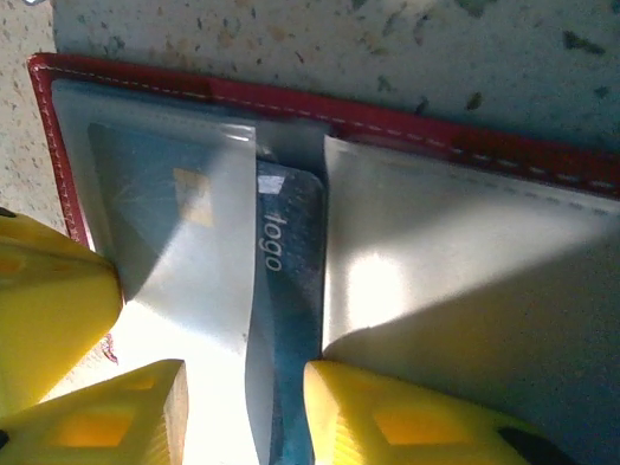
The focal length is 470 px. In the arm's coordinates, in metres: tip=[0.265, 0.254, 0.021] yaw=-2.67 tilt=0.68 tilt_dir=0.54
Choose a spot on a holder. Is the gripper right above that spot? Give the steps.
Holder: pixel (431, 129)
Where the gripper would land: (263, 369)
Error right in the picture ≈ 0.023 m
Error up in the picture ≈ 0.054 m
Picture right, in the arm's axes = (cos(yaw), sin(yaw)) = (cos(-2.67), sin(-2.67)) = (-0.891, -0.454)
Picture up, in the arm's axes = (-sin(yaw), cos(yaw)) = (0.454, -0.891)
Move = error right × picture right + error up × picture up = 0.023 × (-0.891, -0.454) + 0.054 × (0.454, -0.891) = (0.004, -0.059) m
Goal = tip + move = (0.265, 0.254) + (0.004, -0.059) = (0.269, 0.195) m
Length of the move = √(0.004² + (-0.059)²) = 0.059 m
Lined up (within 0.02 m)? 0.059 ≥ 0.02, so no
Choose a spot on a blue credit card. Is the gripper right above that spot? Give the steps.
Blue credit card: pixel (286, 276)
Where the gripper would land: (263, 369)
Error right in the picture ≈ 0.005 m
Error up in the picture ≈ 0.025 m
Picture right, in the arm's axes = (cos(yaw), sin(yaw)) = (cos(-2.67), sin(-2.67)) = (-0.891, -0.454)
Picture up, in the arm's axes = (-sin(yaw), cos(yaw)) = (0.454, -0.891)
Move = error right × picture right + error up × picture up = 0.005 × (-0.891, -0.454) + 0.025 × (0.454, -0.891) = (0.007, -0.025) m
Goal = tip + move = (0.265, 0.254) + (0.007, -0.025) = (0.272, 0.229) m
Length of the move = √(0.007² + (-0.025)²) = 0.026 m
Lined up (within 0.02 m)? 0.026 ≥ 0.02, so no
